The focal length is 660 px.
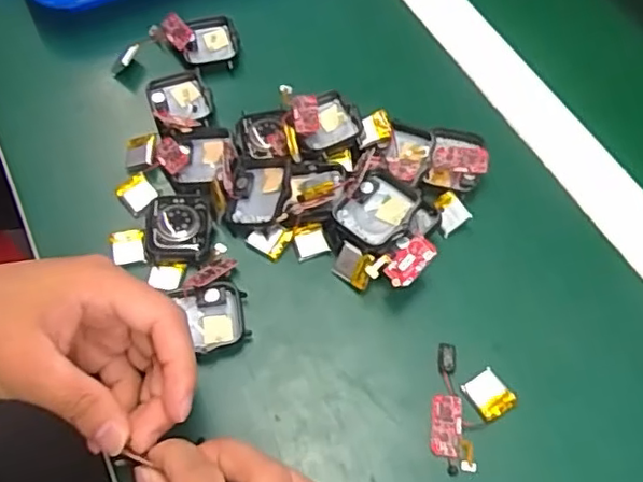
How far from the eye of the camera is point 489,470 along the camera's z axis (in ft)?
1.057

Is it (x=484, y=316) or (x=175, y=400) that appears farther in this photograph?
(x=484, y=316)

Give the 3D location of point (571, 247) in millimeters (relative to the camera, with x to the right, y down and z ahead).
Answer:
(141, 4, 382)

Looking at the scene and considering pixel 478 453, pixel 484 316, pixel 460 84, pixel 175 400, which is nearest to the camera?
pixel 175 400

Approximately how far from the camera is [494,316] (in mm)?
360

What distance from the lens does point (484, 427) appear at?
1.087 ft

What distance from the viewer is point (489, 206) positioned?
390 mm

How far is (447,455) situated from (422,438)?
0.014 m

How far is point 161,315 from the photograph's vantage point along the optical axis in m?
0.278

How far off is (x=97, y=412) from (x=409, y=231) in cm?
18.2

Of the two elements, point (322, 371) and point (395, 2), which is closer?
point (322, 371)

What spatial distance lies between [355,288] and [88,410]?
5.97 inches

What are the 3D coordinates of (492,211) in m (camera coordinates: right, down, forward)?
(0.099, -0.017, 0.388)

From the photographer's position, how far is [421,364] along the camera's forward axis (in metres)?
0.346

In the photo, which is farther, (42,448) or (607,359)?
(42,448)

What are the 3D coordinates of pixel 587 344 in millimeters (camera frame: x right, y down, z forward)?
(138, 54, 352)

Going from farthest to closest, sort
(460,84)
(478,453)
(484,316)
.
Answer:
(460,84) > (484,316) > (478,453)

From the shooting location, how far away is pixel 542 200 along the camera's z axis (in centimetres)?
39.7

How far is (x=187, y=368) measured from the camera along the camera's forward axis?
27.5 cm

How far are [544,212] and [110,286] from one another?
251mm

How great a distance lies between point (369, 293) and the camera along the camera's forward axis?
0.364 m

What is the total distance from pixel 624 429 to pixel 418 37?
28.4 centimetres

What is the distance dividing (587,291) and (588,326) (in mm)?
21
